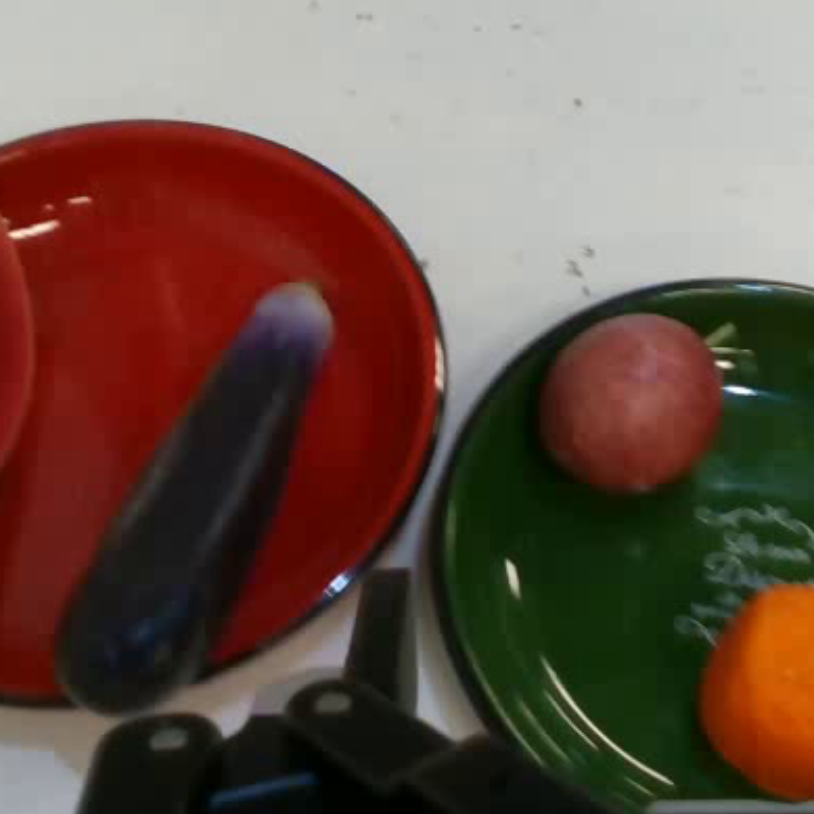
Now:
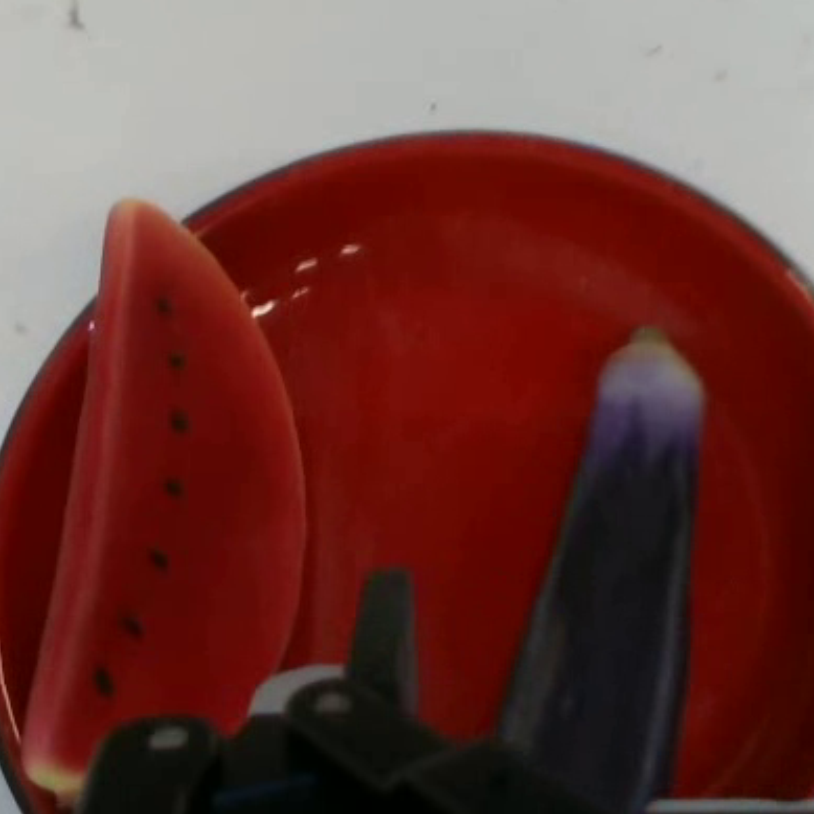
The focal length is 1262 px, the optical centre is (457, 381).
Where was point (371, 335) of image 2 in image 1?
[103, 265]
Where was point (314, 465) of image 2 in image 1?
[44, 352]
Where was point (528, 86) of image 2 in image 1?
[255, 104]
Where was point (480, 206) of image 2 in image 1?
[197, 179]
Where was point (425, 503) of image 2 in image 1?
[124, 385]
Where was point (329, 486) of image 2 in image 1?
[53, 367]
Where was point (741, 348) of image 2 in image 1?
[364, 295]
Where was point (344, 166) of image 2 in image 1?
[96, 135]
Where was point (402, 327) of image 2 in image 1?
[128, 261]
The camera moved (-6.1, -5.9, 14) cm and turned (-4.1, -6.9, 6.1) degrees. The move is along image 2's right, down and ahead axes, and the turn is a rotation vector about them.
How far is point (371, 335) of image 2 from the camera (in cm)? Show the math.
Same point in image 1: (103, 265)
Lens distortion: small
With the camera's turn undone = (103, 265) rotated by (4.1, 6.9, -6.1) degrees = (245, 207)
Disparity in y = 207 - 335 = -128 px
Pixels from centre = 207 - 381 = -174 px
Depth = (focal length * move down - pixels from centre * move ahead) / disparity = (1262 * (-5.9) - (-174) * 14) / (-128) = (-7445.8 - (-2436)) / (-128) = -5009.8 / (-128) = 39.1 cm
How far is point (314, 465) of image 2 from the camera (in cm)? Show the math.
Same point in image 1: (44, 352)
Lens distortion: small
With the camera's turn undone = (44, 352) rotated by (4.1, 6.9, -6.1) degrees = (200, 299)
Disparity in y = 299 - 465 = -166 px
Pixels from centre = 299 - 381 = -82 px
Depth = (focal length * move down - pixels from centre * move ahead) / disparity = (1262 * (-5.9) - (-82) * 14) / (-166) = (-7445.8 - (-1148)) / (-166) = -6297.8 / (-166) = 37.9 cm
